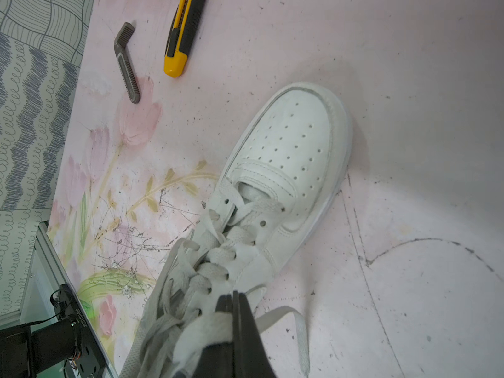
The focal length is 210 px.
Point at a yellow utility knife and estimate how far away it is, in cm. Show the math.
Pixel: (185, 22)
Opposite edges: (169, 33), (193, 40)
Apparent size = √((193 − 169)² + (40 − 33)²) = 25 px
Real size ≈ 3.1 cm
Depth = focal length × real size / apparent size = 210 × 3.1 / 25 = 26.0 cm
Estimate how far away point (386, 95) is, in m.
0.159
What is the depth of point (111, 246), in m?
0.367
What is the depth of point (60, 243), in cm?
49.1
